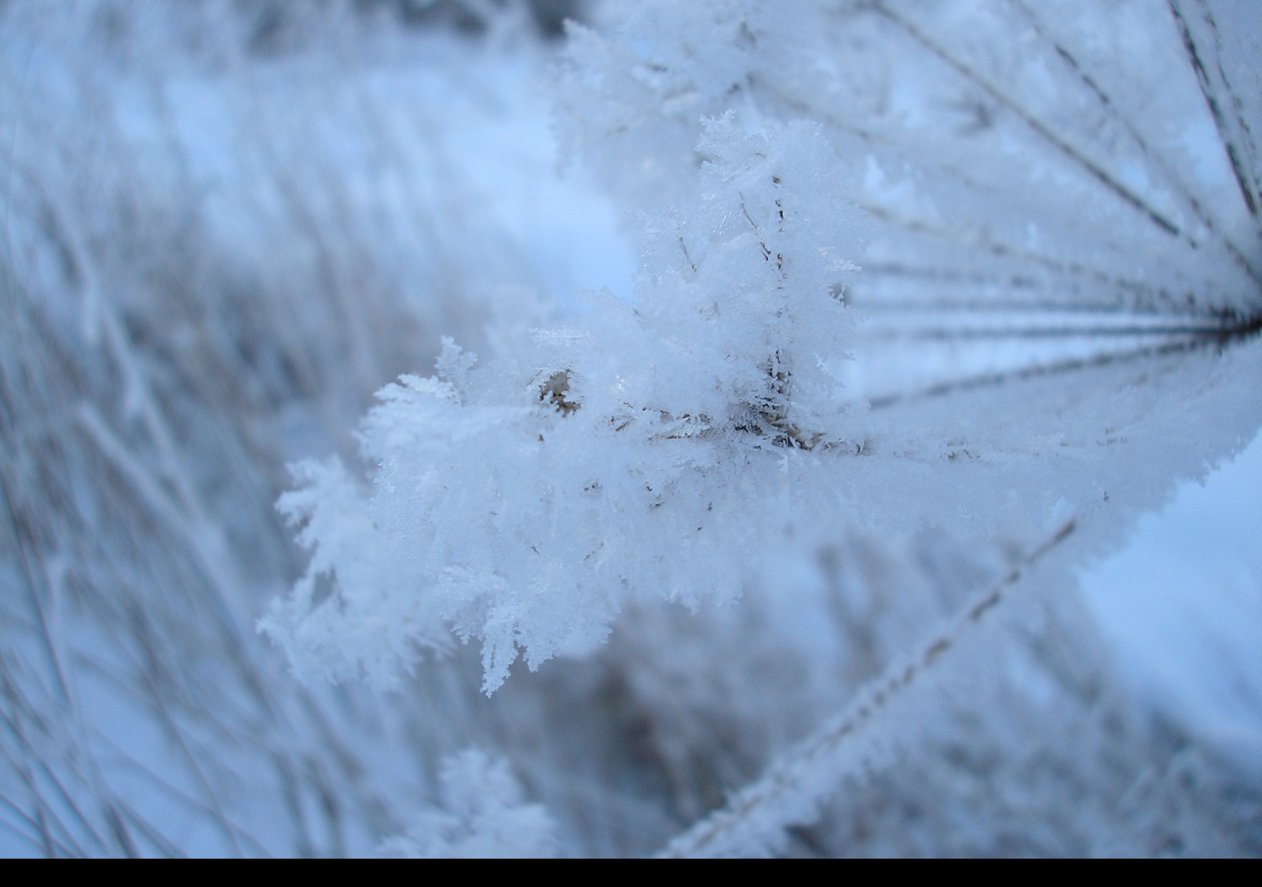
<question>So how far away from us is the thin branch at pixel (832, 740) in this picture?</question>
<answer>4.4 centimeters</answer>
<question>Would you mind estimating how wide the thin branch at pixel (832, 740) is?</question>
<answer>0.3 centimeters</answer>
